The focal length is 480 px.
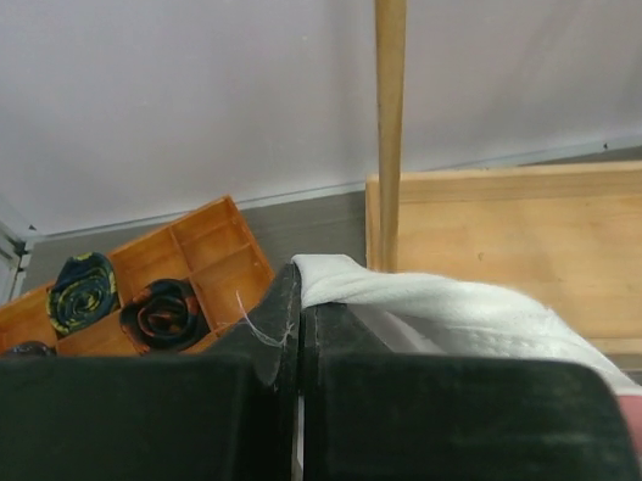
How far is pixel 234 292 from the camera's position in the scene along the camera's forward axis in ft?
1.943

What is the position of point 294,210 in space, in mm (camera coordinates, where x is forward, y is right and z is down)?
(661, -37, -43)

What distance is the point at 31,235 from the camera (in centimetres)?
70.1

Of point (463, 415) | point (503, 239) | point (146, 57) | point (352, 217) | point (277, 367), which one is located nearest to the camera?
point (463, 415)

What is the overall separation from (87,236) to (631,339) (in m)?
0.689

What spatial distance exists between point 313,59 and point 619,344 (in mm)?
421

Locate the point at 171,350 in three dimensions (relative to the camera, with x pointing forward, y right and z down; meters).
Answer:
(0.513, -0.161, 0.118)

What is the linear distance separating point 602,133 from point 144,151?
0.624 metres

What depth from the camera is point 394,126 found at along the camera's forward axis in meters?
0.327

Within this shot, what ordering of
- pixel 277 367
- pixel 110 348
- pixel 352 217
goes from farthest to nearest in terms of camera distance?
1. pixel 352 217
2. pixel 110 348
3. pixel 277 367

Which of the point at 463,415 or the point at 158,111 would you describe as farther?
the point at 158,111

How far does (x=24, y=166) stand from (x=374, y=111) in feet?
1.463

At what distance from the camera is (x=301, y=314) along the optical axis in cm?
10.4

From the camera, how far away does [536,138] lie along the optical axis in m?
0.661

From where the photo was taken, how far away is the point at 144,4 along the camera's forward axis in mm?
437

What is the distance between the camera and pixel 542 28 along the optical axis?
0.516 meters

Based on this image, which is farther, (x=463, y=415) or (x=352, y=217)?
(x=352, y=217)

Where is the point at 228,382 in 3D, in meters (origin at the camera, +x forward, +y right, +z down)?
(0.040, -0.008, 0.012)

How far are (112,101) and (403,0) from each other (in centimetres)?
39.3

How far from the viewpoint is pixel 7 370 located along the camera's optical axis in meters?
0.033

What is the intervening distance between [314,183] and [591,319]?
37.7 centimetres

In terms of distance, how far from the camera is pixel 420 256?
0.593 metres

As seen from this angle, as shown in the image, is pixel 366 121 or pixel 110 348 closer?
pixel 110 348
